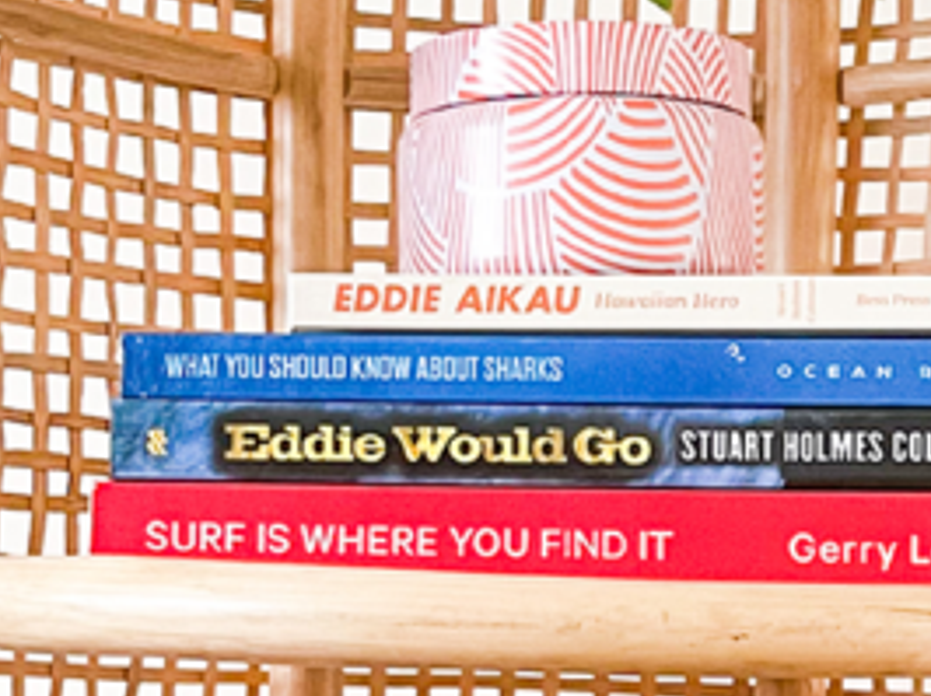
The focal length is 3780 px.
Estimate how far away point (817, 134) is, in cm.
107.3
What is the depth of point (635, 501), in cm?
86.3
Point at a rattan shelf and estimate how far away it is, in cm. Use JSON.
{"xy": [593, 620], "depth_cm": 82.4}
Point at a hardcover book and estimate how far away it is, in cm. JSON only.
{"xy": [631, 533], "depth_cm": 86.2}
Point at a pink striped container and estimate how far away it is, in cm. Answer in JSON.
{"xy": [579, 152], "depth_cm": 93.1}
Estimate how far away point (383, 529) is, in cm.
87.0
